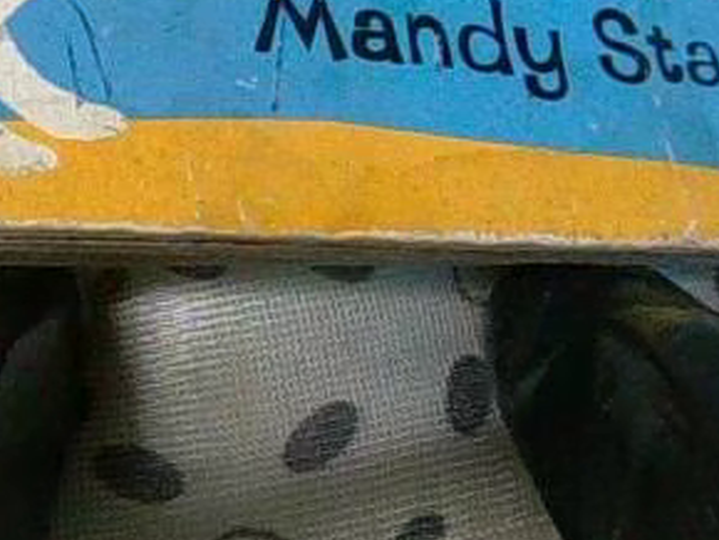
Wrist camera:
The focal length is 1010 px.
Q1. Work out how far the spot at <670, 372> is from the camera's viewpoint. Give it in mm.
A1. 74

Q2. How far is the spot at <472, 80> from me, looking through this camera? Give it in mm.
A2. 91

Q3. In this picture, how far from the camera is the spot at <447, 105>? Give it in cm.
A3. 9.0

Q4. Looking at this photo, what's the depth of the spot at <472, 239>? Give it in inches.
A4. 3.4

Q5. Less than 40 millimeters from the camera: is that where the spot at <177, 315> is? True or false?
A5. false

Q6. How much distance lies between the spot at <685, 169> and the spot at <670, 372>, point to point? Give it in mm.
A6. 28

